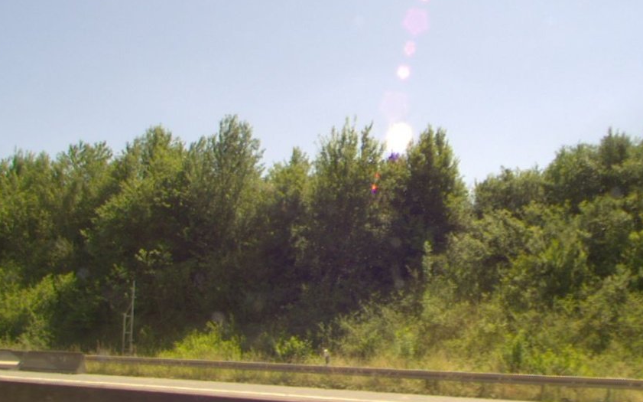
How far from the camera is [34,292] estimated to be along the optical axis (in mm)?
45931

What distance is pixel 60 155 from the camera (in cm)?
5748

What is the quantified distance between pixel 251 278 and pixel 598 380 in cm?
2133

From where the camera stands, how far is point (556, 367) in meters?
24.5

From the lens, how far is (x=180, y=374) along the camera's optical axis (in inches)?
1194

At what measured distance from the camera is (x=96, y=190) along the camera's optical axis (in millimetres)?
51757

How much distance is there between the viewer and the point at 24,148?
179 ft

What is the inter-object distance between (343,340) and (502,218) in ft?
33.8

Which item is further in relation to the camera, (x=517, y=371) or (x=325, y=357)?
(x=325, y=357)

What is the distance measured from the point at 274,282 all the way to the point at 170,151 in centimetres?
1660

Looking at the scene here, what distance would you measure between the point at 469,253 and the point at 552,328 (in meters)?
7.94

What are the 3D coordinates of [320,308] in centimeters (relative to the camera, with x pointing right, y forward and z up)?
(-4, 3569, -498)

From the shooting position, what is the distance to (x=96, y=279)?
1687 inches

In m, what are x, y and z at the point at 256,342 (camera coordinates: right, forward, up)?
(-3.09, 34.94, -6.41)

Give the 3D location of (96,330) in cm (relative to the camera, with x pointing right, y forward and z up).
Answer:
(-1274, 4223, -704)

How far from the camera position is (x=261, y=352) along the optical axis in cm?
3422

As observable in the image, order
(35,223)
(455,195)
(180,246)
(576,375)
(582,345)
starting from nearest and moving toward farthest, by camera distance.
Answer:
(576,375) → (582,345) → (455,195) → (180,246) → (35,223)

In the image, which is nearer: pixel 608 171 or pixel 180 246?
pixel 608 171

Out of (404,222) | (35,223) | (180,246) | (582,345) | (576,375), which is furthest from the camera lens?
(35,223)

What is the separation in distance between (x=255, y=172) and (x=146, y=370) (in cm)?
1337

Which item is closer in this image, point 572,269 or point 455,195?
point 572,269

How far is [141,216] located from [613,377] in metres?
28.3

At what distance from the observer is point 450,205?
38.2 metres
